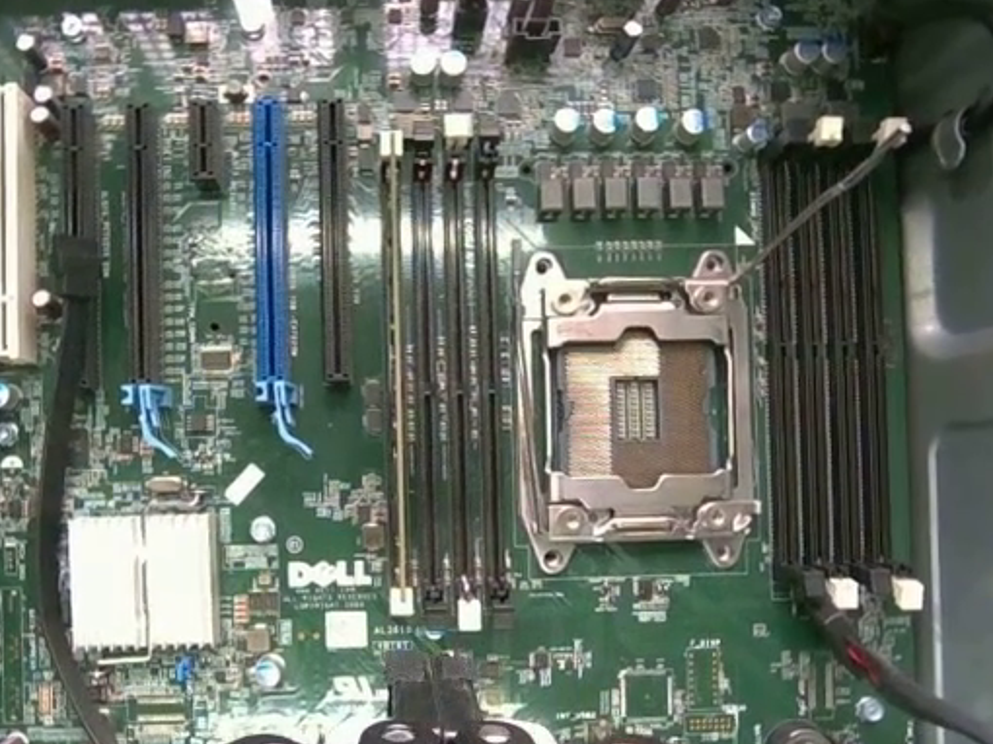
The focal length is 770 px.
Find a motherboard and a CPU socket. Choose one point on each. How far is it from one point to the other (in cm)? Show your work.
Motherboard: pixel (452, 378), depth ≈ 24.5 cm
CPU socket: pixel (633, 404), depth ≈ 24.8 cm
Gap in the image plane ≈ 6.0 cm
Depth gap = 24.8 - 24.5 = 0.3 cm
Total distance = √(gap in the image plane² + depth gap²) = √(6.0² + 0.3²) = 6.0 cm
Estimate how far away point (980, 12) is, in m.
0.219
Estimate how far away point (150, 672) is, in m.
0.246
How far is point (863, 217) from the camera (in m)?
0.249
